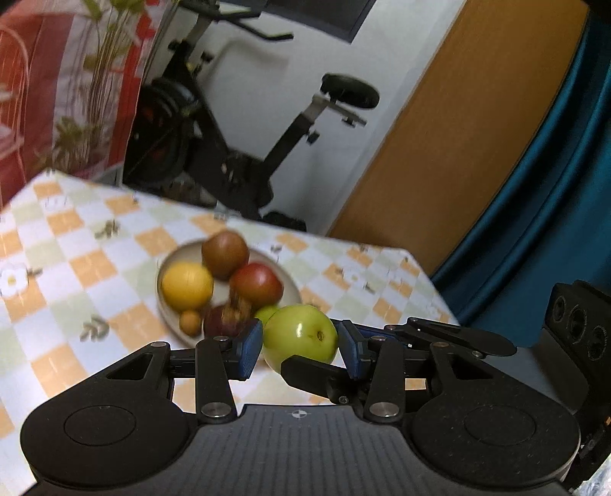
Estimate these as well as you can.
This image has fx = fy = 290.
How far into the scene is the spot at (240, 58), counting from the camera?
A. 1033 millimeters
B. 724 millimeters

A

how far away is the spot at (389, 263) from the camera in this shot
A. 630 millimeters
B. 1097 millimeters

A

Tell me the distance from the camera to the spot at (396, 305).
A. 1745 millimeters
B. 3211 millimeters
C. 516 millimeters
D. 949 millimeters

C

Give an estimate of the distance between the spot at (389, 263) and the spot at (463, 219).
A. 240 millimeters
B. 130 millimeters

A

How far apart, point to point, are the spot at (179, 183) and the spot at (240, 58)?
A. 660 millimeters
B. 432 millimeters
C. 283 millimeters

A

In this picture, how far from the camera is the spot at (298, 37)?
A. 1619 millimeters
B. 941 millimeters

B

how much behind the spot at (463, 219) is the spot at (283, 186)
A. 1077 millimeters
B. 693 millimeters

B

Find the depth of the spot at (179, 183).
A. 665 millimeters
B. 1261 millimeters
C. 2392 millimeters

B

